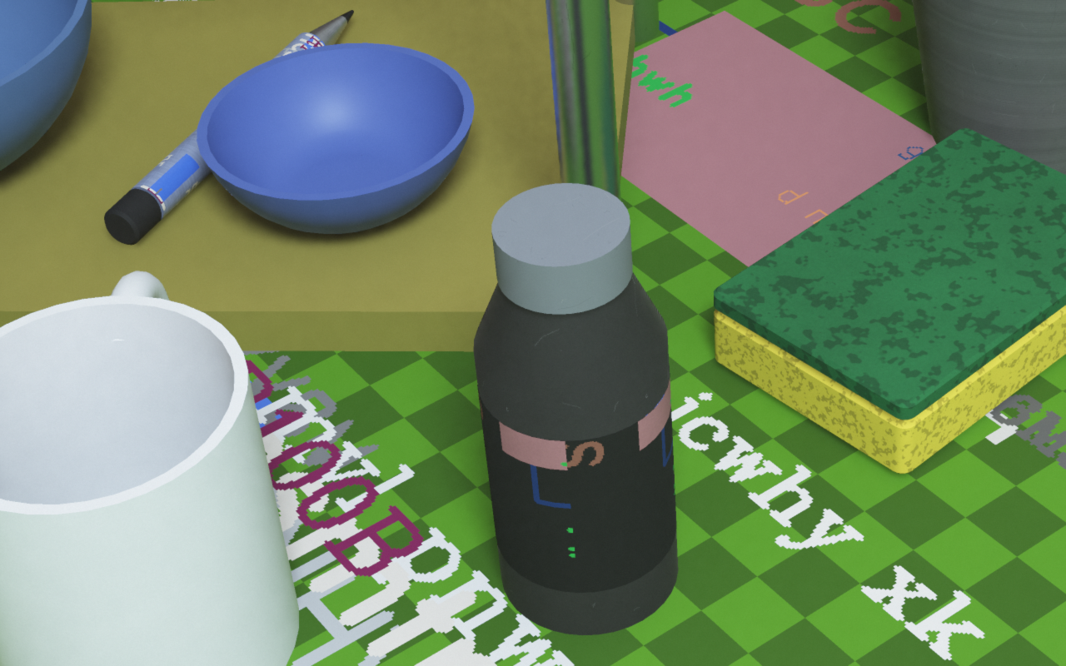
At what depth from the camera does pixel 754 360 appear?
1.837ft

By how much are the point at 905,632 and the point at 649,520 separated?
6.8 centimetres

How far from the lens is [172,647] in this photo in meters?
0.468

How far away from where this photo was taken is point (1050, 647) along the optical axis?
0.490 meters

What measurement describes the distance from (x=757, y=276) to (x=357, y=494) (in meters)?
0.122

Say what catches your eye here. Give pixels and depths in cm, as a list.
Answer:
- mug [159,538]: 44.8 cm
- bottle [576,415]: 45.8 cm

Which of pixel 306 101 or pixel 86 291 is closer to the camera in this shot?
pixel 86 291

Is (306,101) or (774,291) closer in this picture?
(774,291)

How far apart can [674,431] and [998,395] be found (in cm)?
8.5

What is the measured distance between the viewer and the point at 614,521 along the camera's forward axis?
48.0 centimetres

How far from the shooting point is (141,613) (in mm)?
459

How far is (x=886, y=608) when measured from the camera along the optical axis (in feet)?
1.650

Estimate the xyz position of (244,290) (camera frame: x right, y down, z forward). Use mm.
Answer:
(-82, -12, 594)

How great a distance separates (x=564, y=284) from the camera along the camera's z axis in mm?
443

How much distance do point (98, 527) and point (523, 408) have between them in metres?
0.095

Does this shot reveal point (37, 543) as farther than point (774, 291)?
No

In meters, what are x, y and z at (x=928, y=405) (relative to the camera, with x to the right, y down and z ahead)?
(0.099, 0.018, 0.525)

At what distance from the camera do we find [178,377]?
1.644ft
